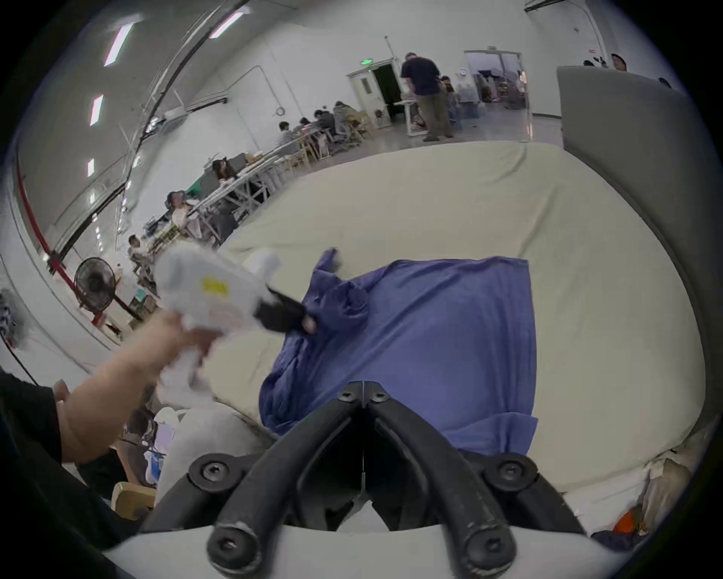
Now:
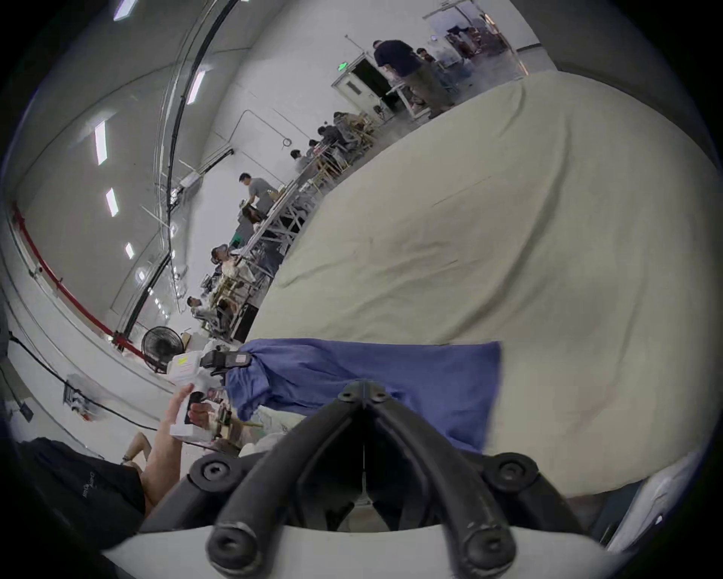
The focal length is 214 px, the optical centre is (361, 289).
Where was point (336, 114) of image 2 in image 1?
[338, 103]
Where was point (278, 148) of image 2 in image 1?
[269, 114]
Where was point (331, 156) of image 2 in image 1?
[316, 140]
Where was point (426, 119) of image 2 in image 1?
[420, 140]
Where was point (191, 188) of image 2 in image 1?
[172, 122]
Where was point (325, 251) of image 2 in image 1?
[287, 231]
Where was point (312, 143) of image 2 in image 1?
[303, 121]
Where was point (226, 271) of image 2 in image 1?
[175, 219]
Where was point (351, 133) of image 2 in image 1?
[345, 126]
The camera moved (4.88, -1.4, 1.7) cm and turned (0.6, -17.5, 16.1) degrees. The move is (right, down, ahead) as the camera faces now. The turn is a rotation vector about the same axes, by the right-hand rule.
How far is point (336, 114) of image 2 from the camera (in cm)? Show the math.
In image 1: (338, 103)
Lens distortion: too large to triangulate
Depth by eye: about 424.9 cm
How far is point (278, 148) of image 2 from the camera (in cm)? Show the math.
In image 1: (269, 114)
Lens distortion: too large to triangulate
Depth by eye: about 662.8 cm
